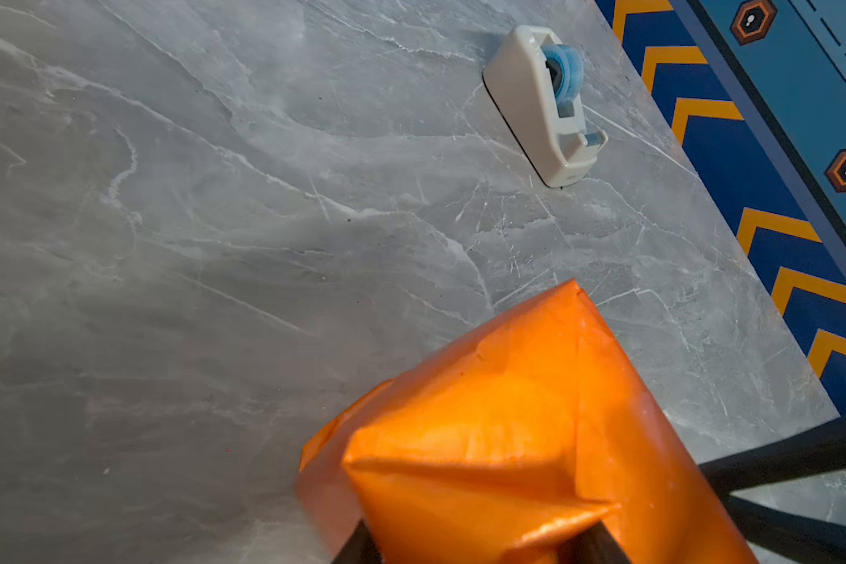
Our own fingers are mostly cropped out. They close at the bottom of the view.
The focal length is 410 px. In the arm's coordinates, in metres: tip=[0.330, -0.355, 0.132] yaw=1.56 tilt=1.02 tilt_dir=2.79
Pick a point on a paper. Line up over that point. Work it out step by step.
Paper: at (511, 442)
Where the gripper would land: (475, 544)
Gap right in the image ~ 0.001 m
Gap up in the image ~ 0.019 m
Image right, in the arm's axes = (cos(yaw), sin(yaw)) = (cos(1.56), sin(1.56)) = (0.011, 1.000)
Image up, in the arm's axes = (-sin(yaw), cos(yaw)) = (-1.000, 0.011)
Move = gap right * image right + gap up * image up = 0.001 * (0.011, 1.000) + 0.019 * (-1.000, 0.011) = (-0.019, 0.001) m
Target = tip + move = (0.330, -0.355) + (-0.019, 0.001) = (0.311, -0.354) m
Distance to move = sqrt((-0.019)**2 + 0.001**2) = 0.019 m
Lined up before moving (within 0.02 m)? 0.019 < 0.02, so yes
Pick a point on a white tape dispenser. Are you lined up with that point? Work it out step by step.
White tape dispenser: at (541, 106)
Where the gripper would land: (475, 544)
Gap right in the image ~ 0.103 m
Gap up in the image ~ 0.283 m
Image right, in the arm's axes = (cos(yaw), sin(yaw)) = (cos(1.56), sin(1.56)) = (0.011, 1.000)
Image up, in the arm's axes = (-sin(yaw), cos(yaw)) = (-1.000, 0.011)
Move = gap right * image right + gap up * image up = 0.103 * (0.011, 1.000) + 0.283 * (-1.000, 0.011) = (-0.282, 0.106) m
Target = tip + move = (0.330, -0.355) + (-0.282, 0.106) = (0.048, -0.249) m
Distance to move = sqrt((-0.282)**2 + 0.106**2) = 0.301 m
Lined up (within 0.02 m)? 0.301 >= 0.02, so no
